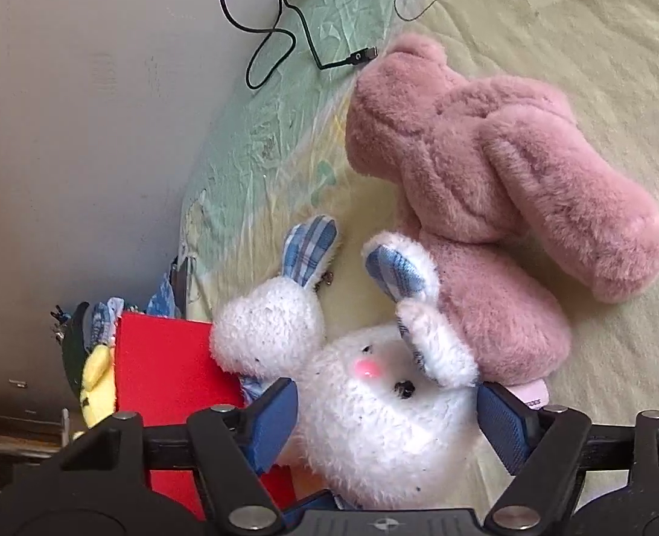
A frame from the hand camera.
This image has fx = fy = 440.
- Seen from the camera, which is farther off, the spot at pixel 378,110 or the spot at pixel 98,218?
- The spot at pixel 98,218
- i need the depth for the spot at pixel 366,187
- 285 mm
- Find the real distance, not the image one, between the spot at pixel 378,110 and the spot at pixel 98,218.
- 841 mm
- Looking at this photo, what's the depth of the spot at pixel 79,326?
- 937 mm
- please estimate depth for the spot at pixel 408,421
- 121 mm
